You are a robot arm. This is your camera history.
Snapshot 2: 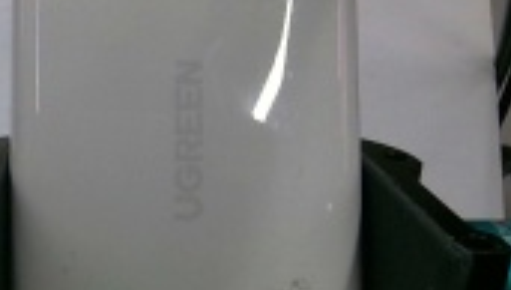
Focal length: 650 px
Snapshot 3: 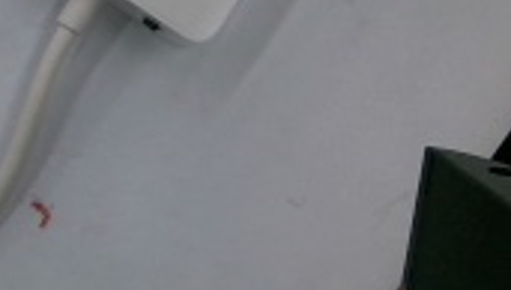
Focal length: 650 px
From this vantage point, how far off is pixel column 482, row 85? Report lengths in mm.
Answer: 289
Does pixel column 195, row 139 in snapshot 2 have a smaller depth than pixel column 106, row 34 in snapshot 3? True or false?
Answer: true
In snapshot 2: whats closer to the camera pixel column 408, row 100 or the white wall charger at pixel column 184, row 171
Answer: white wall charger at pixel column 184, row 171
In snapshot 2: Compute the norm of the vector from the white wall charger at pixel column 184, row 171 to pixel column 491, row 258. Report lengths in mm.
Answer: 41
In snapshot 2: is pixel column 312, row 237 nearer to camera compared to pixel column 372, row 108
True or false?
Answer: true
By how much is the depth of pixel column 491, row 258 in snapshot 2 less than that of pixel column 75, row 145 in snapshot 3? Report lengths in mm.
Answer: 162
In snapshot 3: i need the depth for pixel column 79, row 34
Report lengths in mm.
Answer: 223
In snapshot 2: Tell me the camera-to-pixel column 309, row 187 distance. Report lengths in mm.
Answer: 98
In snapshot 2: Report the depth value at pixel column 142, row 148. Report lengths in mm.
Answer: 94
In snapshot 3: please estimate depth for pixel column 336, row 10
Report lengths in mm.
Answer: 266
